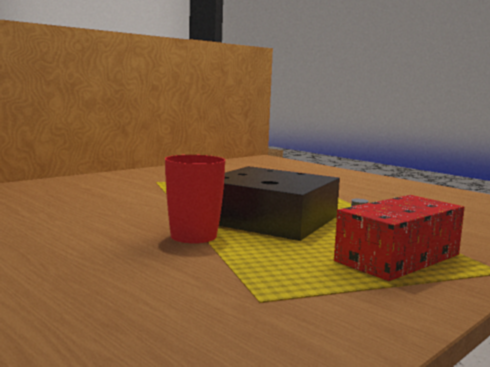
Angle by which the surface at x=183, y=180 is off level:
87 degrees
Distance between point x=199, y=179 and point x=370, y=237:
23.5 centimeters
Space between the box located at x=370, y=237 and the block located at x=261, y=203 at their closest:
8.4 centimeters
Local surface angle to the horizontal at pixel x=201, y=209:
85 degrees
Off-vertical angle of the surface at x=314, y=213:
0 degrees
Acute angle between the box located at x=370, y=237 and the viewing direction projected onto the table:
50 degrees
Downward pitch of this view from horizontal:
11 degrees
